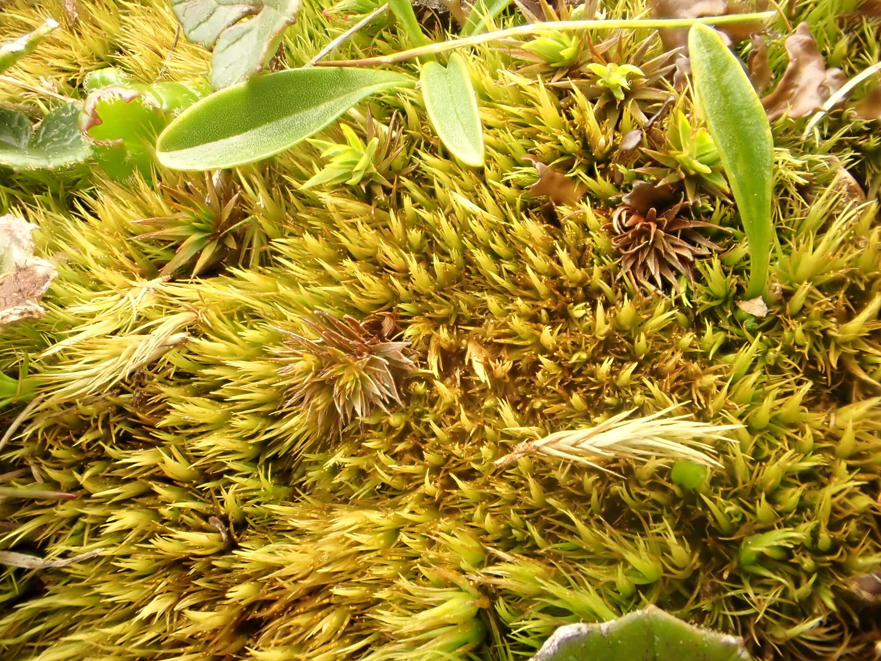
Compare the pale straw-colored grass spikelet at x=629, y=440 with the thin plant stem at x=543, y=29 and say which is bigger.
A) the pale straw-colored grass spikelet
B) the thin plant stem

B

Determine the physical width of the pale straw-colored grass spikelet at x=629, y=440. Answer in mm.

4 millimeters

